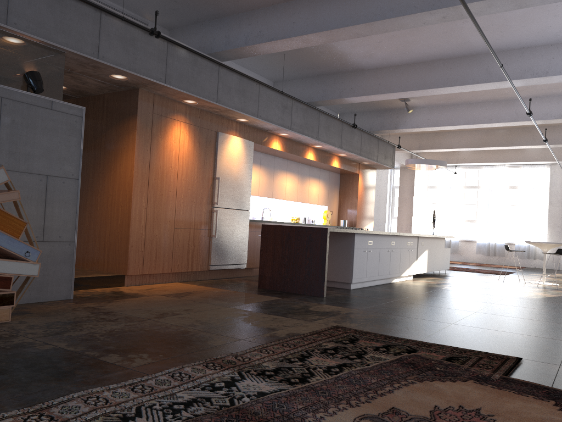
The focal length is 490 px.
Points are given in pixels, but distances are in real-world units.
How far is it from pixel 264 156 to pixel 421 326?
5.93 metres

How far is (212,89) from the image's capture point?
7.16 metres

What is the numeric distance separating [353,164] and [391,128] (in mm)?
1265

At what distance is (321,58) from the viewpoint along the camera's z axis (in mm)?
8638

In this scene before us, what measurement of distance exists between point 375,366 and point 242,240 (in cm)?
555

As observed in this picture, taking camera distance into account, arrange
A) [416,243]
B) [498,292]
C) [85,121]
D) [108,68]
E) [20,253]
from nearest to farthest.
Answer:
[20,253], [108,68], [85,121], [498,292], [416,243]

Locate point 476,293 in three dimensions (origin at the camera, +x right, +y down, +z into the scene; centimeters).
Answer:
(299, 122, 832)

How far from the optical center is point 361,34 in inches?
246

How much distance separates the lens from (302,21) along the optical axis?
21.1 feet

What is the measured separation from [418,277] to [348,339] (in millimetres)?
7129

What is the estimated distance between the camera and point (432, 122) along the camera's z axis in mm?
11346

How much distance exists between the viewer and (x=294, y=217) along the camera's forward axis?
36.2ft

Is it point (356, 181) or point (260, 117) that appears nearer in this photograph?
point (260, 117)

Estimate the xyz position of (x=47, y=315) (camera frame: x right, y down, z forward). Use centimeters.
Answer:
(-233, 86, 446)

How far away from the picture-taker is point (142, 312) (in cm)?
486

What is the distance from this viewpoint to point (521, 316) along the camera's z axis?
19.8ft

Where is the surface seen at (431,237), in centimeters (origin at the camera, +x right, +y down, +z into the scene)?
(295, 35, 1108)

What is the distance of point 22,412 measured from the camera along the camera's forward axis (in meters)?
2.18

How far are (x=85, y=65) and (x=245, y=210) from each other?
3.75 m

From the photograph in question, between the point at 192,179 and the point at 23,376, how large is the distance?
5062 mm

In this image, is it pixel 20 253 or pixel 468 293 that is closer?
pixel 20 253

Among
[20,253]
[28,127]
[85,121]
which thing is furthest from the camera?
[85,121]

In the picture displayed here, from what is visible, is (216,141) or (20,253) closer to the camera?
(20,253)
